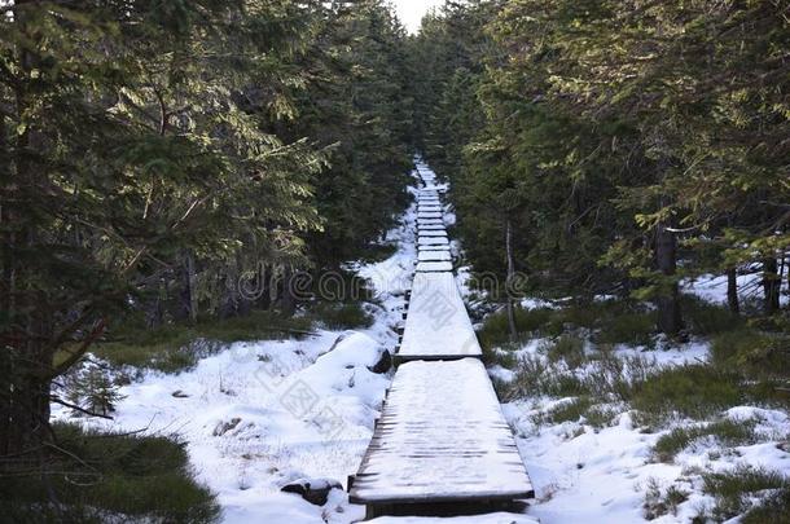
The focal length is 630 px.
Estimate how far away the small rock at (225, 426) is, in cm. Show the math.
Endpoints: (212, 434), (241, 418)
Actual size: about 49.2 cm
Size in the image = sqrt((241 - 212)^2 + (434 - 418)^2) = 33 px
Depth = focal length * actual size / size in the image = 630 * 49.2 / 33 = 939.3 cm
